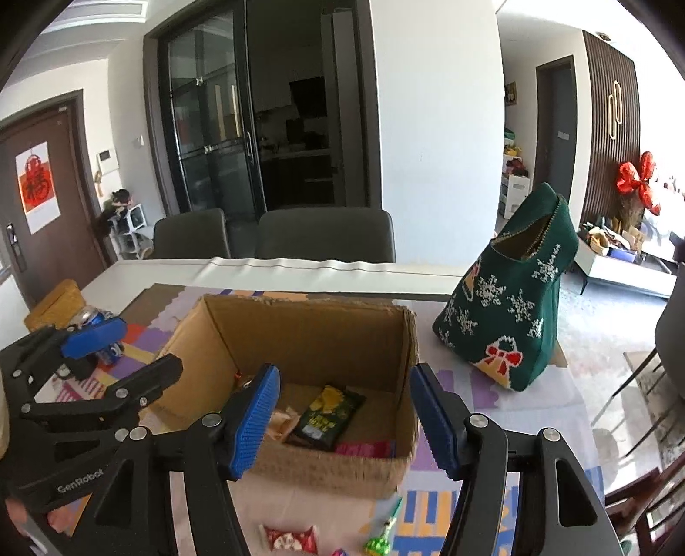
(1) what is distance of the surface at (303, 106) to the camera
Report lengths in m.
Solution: ~2.892 meters
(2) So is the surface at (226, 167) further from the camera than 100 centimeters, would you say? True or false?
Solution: True
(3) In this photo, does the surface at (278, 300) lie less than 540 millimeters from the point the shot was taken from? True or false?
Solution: True
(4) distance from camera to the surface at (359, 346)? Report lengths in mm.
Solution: ~271 millimeters
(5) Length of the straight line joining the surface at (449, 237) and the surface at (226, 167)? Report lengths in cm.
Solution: ~138.7 centimeters
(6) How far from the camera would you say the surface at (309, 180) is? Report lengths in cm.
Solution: ~319.4 centimeters
